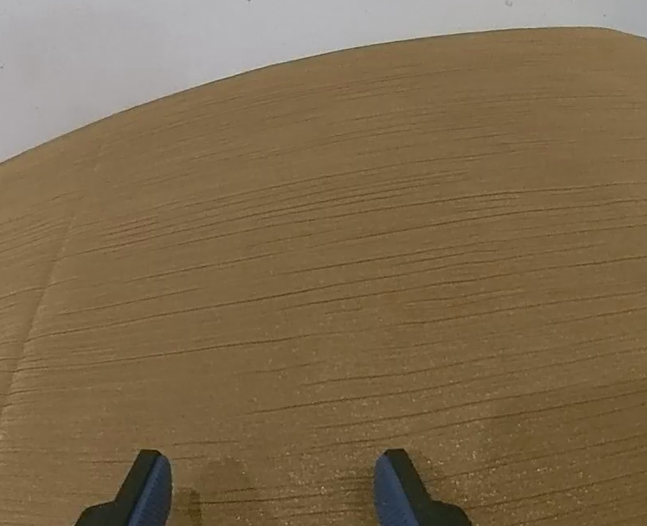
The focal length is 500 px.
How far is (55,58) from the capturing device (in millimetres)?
364

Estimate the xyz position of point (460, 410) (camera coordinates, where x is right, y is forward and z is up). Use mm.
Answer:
(42, 140, -43)

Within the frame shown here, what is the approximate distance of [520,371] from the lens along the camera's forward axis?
14.5cm

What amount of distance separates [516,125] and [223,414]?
0.688 ft

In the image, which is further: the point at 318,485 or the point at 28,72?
the point at 28,72

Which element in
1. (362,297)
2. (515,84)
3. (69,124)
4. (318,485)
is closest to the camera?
(318,485)

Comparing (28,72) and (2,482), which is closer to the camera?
(2,482)

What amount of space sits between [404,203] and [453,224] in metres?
0.025

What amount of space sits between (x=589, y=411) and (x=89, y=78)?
0.432 metres

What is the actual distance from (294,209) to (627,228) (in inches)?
5.85

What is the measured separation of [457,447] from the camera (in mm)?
131

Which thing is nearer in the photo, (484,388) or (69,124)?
(484,388)

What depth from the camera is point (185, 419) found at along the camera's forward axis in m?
0.155

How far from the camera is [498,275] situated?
176mm

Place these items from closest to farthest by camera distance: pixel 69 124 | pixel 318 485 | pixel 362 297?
pixel 318 485 → pixel 362 297 → pixel 69 124

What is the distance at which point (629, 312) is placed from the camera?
0.500 ft

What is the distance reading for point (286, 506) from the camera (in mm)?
127

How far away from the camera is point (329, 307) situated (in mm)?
179

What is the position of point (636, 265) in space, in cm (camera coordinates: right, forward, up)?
(12.2, 16.6, 0.3)

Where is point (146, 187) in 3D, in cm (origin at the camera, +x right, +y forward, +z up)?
(-10.2, 27.5, 4.6)

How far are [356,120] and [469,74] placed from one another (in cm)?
9.3

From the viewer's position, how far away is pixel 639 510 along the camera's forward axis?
4.11 inches

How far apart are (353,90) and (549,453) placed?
256 mm
